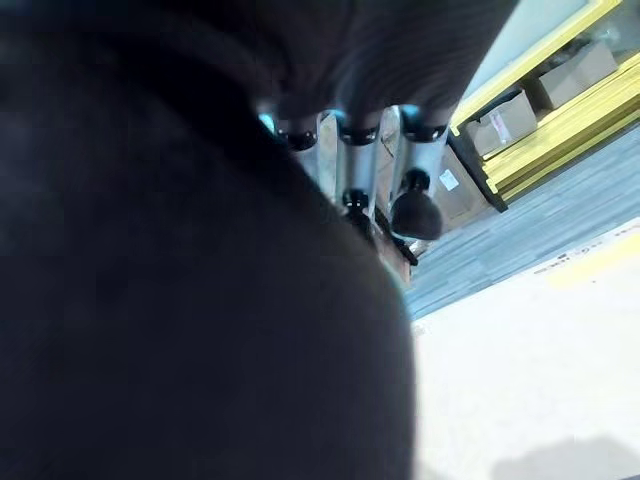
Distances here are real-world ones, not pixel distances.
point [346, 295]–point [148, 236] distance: 5.6cm.
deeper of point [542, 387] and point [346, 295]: Point [542, 387].
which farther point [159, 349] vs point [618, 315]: Point [618, 315].
